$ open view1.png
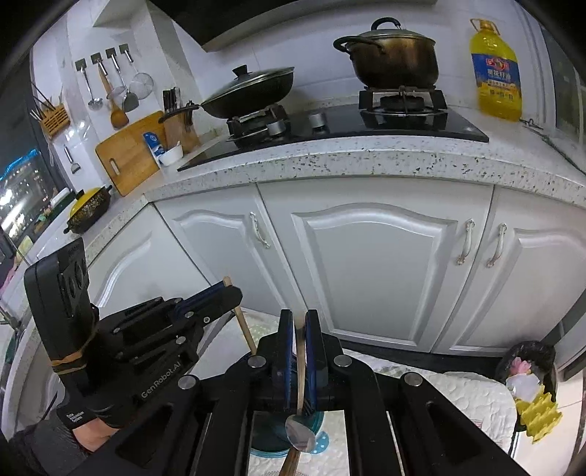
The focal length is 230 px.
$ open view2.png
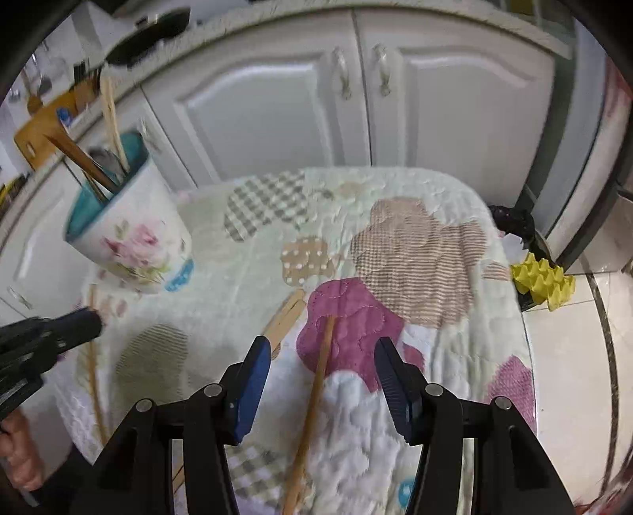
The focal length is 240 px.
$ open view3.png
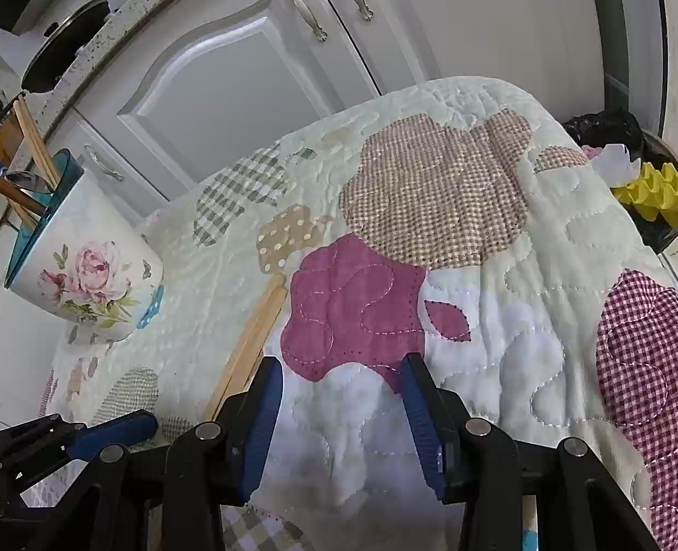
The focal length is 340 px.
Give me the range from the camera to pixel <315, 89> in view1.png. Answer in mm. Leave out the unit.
686
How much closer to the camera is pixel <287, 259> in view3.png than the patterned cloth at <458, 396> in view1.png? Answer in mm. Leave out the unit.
35
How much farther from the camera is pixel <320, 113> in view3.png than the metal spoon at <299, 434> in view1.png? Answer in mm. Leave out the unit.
335
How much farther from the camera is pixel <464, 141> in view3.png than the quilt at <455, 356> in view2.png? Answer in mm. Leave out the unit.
36
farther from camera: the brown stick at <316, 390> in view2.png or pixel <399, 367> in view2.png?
brown stick at <316, 390> in view2.png
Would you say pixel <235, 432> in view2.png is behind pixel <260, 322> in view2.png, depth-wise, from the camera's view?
No
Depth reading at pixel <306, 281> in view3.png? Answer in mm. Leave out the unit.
171
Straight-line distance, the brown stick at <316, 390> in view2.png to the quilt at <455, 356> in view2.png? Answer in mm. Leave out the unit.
94
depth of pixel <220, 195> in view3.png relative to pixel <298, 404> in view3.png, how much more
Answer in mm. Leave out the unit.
147
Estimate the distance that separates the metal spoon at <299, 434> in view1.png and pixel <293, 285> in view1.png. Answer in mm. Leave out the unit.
507
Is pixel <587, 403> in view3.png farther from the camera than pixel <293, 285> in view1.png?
No
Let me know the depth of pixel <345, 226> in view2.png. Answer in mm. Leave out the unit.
213
